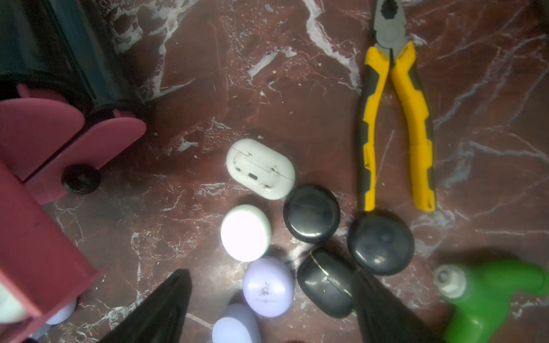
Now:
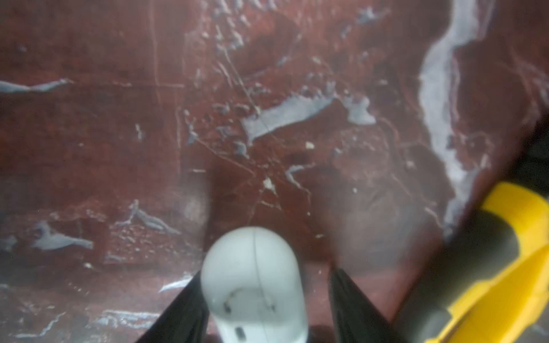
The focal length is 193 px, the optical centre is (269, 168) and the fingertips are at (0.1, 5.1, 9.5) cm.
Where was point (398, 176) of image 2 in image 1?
[316, 71]
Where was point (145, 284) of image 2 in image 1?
[217, 163]
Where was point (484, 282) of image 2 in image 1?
[371, 96]
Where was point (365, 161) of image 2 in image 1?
[299, 70]
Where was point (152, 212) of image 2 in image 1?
[219, 121]
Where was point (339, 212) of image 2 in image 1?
[296, 97]
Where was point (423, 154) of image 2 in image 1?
[323, 58]
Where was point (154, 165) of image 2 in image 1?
[220, 99]
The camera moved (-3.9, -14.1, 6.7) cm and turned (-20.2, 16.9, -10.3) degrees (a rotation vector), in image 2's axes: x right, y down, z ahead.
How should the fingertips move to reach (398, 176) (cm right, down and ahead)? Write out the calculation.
Match in image 1: (316, 71)
Lens distortion: small, but non-square pixels can throw off triangulation
Depth by eye: about 8.2 cm
Right of the camera = (x - centre x) * depth / focal length = (398 - 269) * 8.2 / 193 = 5.5 cm
Down from the camera = (y - centre y) * depth / focal length = (176 - 168) * 8.2 / 193 = 0.3 cm
Offset = (right, down, depth) - fingertips = (5.5, 0.3, 8.2) - (0.1, 5.1, 9.5) = (5.4, -4.8, -1.3) cm
Is that point where the fingertips would close? no
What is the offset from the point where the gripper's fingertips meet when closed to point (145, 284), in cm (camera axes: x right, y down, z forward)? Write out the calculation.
Match in image 1: (217, 163)
Lens distortion: small
Corrected for the turn = (217, 163) rotated by (20.2, -16.9, 10.3) degrees = (149, 67)
Parallax in y = 67 - 284 = -217 px
Pixels from centre = 67 - 168 = -101 px
Depth = (focal length * move down - pixels from centre * move ahead) / parallax = (193 * (-14.1) - (-101) * 6.7) / (-217) = (-2721.3 - (-676.7)) / (-217) = -2044.6 / (-217) = 9.4 cm
Right of the camera: about -6.0 cm
Down from the camera: about 5.2 cm
Offset = (right, down, depth) - fingertips = (-6.0, 5.2, 9.4) - (0.1, 5.1, 9.5) = (-6.1, 0.1, -0.1) cm
Is that point where the fingertips would close? no
